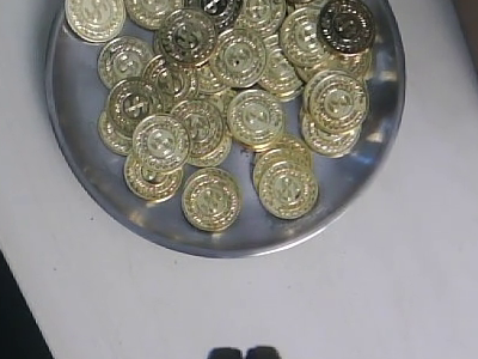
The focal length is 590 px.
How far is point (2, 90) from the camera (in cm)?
33.7
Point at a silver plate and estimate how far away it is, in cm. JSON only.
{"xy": [77, 95], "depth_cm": 33.6}
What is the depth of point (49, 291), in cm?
33.8
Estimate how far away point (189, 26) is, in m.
0.338
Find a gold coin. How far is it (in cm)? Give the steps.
Pixel: (95, 11)
Opposite edges: (65, 10), (124, 10)
Span in the image = 124 − 65 = 59 px
Actual span ≈ 3.3 cm
Distance from the camera = focal length × actual span / span in the image = 590 × 3.3 / 59 = 33.0 cm
